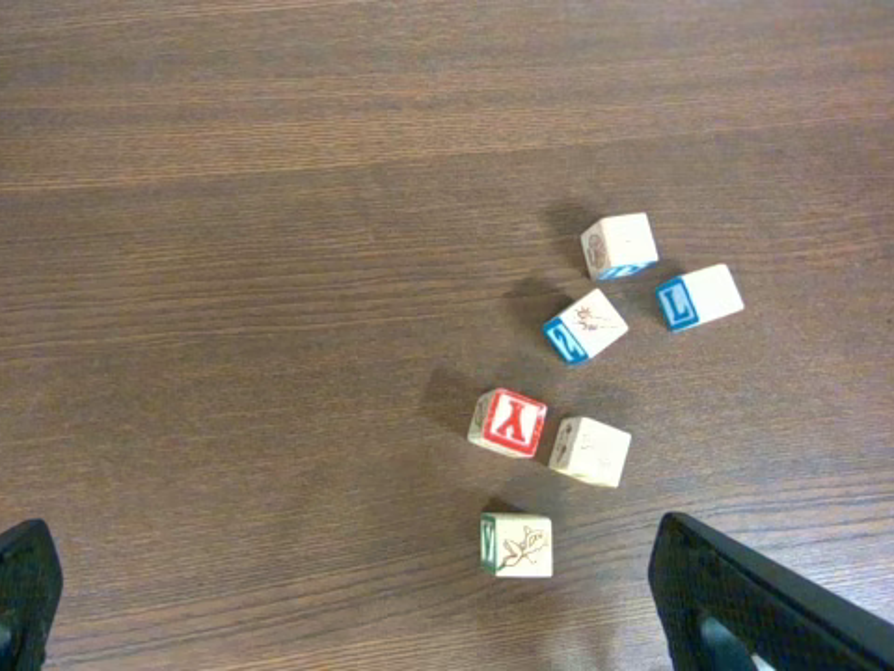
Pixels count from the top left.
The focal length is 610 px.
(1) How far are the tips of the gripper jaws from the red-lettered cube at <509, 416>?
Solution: From the fingertips, the distance to the red-lettered cube at <509, 416> comes to 0.250 m.
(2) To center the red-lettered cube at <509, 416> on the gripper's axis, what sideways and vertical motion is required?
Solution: The sideways and vertical offset from the gripper's axis to the red-lettered cube at <509, 416> is 0.082 m right and 0.113 m down.
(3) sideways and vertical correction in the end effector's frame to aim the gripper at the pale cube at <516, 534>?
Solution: The sideways and vertical offset from the gripper's axis to the pale cube at <516, 534> is 0.083 m right and 0.162 m down.
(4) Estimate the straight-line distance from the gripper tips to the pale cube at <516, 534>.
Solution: From the end effector fingertips to the pale cube at <516, 534> it is 0.249 m.
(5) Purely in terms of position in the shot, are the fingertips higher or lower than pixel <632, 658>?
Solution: The fingertips are higher in the shot.
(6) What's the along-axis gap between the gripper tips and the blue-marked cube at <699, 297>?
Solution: For the fingertips to be even with the blue-marked cube at <699, 297>, the arm must advance 0.260 m.
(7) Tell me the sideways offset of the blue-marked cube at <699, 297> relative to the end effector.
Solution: The lateral move that lines the hand up with the blue-marked cube at <699, 297> is 0.201 m right.
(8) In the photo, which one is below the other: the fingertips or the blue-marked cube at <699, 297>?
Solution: In the photo, the fingertips are below the blue-marked cube at <699, 297>.
